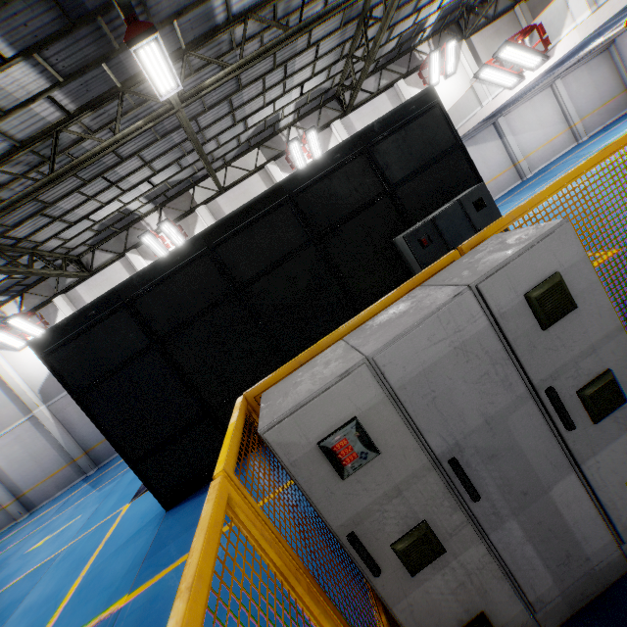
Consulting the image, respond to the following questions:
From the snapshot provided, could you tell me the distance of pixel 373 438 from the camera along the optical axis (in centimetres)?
171

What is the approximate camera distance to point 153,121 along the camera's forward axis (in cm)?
812

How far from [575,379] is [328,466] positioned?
153 centimetres

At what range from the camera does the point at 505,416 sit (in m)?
1.80

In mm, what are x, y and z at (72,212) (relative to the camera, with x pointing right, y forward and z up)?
(-8901, 11555, 3737)

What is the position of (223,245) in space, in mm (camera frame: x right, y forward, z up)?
(-1885, 6594, 1432)

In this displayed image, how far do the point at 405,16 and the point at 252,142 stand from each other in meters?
8.33

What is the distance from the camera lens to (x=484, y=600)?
188 centimetres

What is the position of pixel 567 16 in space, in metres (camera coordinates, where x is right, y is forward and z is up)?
(7.46, 9.20, 8.72)

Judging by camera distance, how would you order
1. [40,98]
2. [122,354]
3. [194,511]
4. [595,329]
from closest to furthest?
[595,329] → [194,511] → [122,354] → [40,98]

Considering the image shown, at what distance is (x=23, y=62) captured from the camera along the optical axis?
6.23 metres

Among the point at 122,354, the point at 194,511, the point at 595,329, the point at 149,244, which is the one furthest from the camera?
the point at 149,244

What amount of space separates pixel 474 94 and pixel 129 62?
13.0m

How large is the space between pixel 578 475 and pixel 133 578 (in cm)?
674

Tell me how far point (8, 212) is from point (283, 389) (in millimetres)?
10047

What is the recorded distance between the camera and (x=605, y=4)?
836 cm

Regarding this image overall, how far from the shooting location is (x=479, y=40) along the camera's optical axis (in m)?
16.8

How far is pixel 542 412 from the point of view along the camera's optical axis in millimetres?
1865

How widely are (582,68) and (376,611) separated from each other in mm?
26616

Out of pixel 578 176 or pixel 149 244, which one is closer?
pixel 578 176

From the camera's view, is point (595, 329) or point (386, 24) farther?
point (386, 24)

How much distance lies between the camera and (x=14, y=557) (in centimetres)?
1061

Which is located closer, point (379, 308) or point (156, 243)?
point (379, 308)
